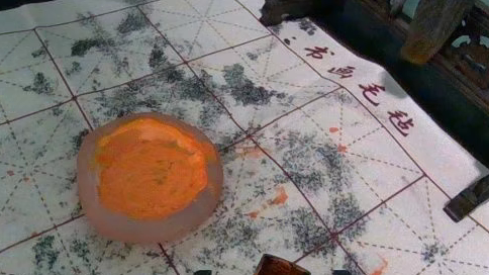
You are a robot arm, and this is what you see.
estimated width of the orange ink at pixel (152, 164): 76 mm
